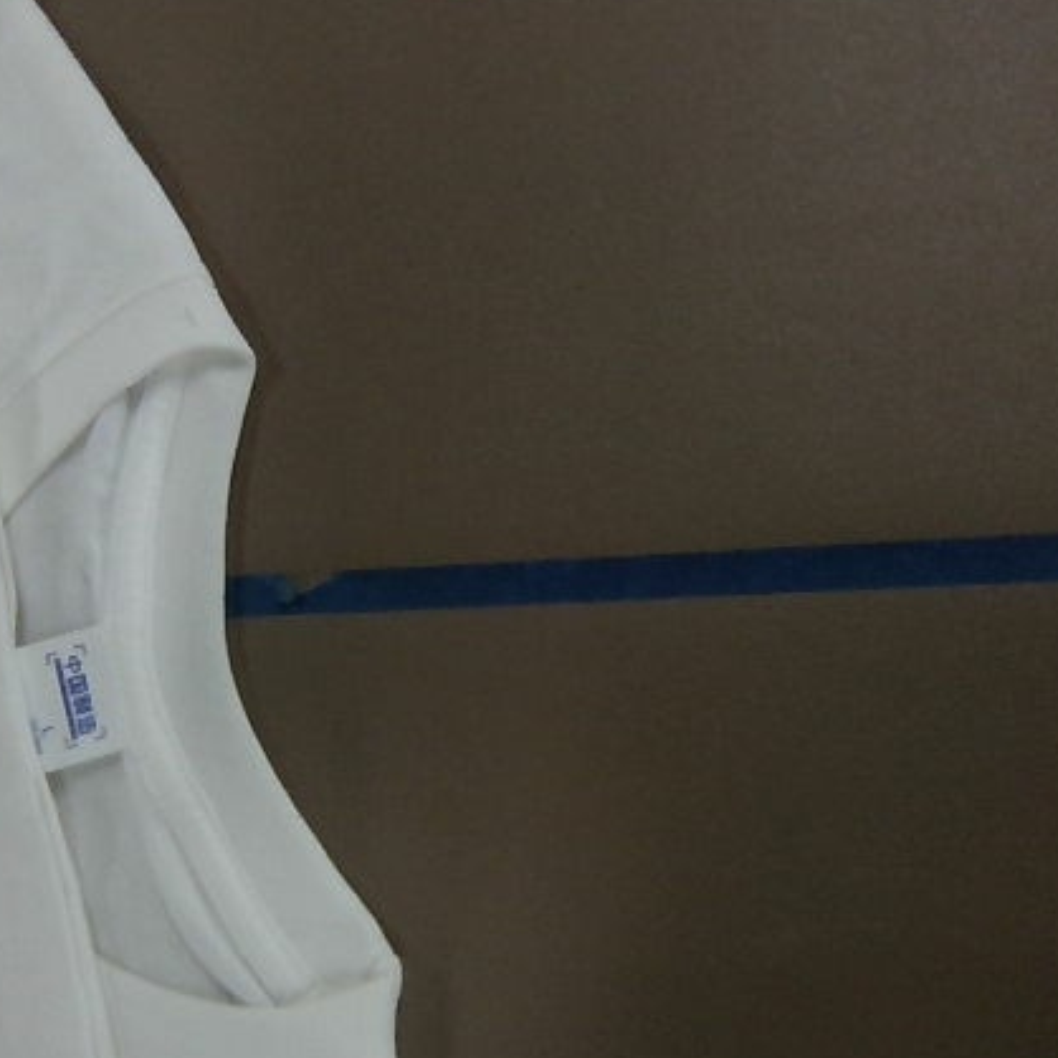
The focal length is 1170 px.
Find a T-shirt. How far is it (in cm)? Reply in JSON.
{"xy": [67, 947], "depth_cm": 26.4}
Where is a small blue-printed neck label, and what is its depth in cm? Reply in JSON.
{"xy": [59, 669], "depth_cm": 27.7}
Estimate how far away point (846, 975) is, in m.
0.237
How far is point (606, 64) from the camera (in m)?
0.282
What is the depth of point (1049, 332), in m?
0.251
